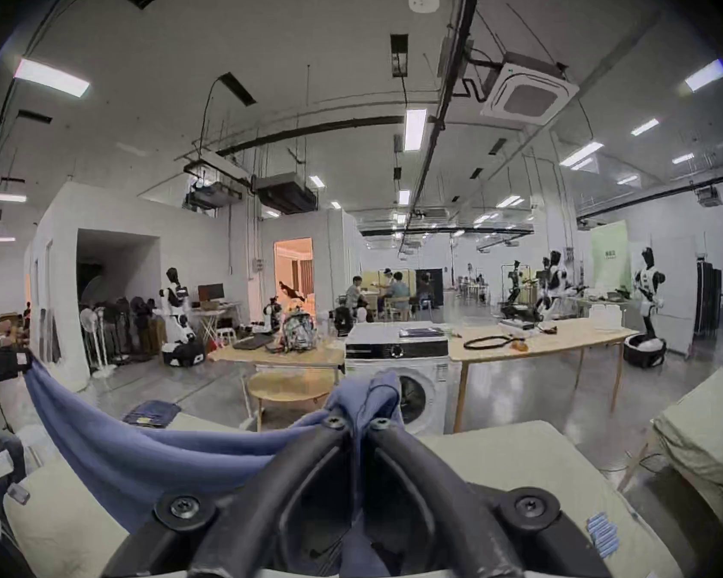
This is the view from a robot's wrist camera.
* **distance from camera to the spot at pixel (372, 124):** 339 centimetres
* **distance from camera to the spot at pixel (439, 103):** 305 centimetres
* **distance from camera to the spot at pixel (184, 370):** 292 centimetres
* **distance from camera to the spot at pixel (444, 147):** 664 centimetres
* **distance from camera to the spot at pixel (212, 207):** 552 centimetres
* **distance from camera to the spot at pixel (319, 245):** 638 centimetres
